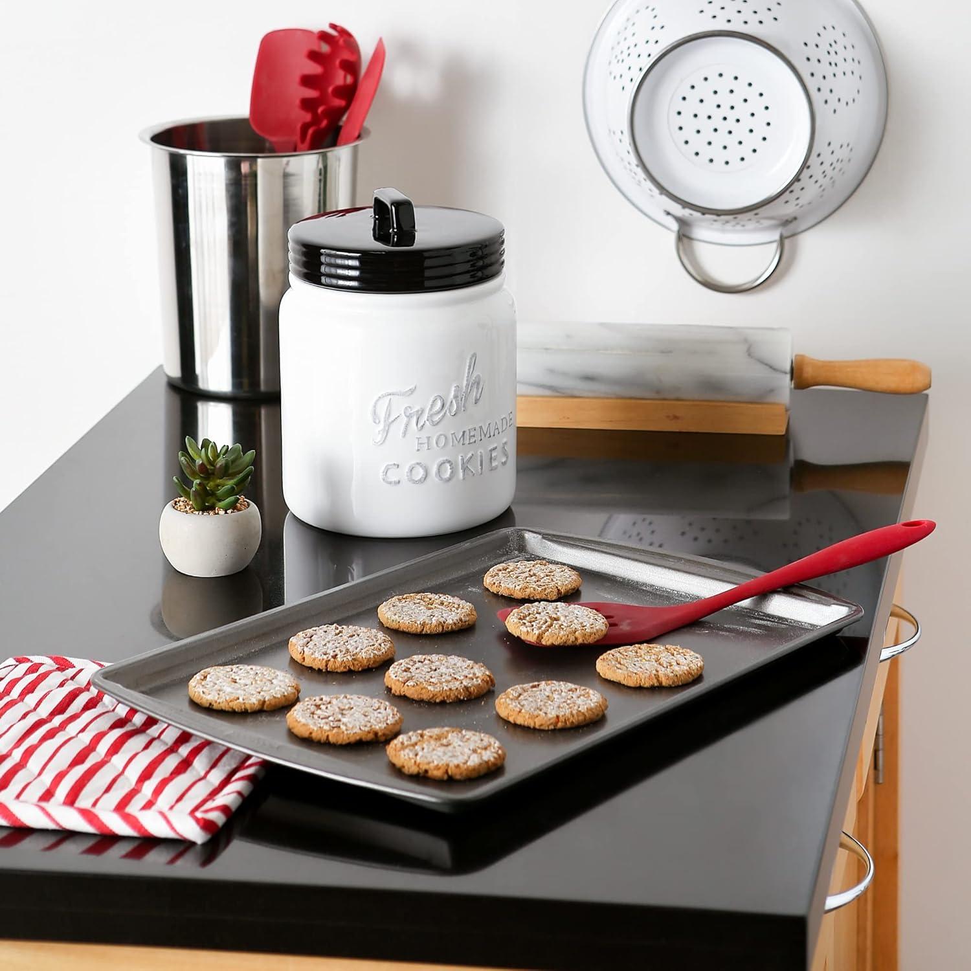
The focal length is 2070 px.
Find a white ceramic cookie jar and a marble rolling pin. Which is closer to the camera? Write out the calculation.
White ceramic cookie jar: at (396, 370), depth ~ 143.5 cm
Marble rolling pin: at (681, 378), depth ~ 173.5 cm
Depths: 143.5 < 173.5
Answer: white ceramic cookie jar
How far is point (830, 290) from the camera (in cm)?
189.4
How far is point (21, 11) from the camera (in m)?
1.968
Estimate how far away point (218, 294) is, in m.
1.799
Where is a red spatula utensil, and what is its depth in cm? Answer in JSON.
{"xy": [770, 582], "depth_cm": 132.2}
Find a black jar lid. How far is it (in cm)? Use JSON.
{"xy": [397, 246], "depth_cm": 141.6}
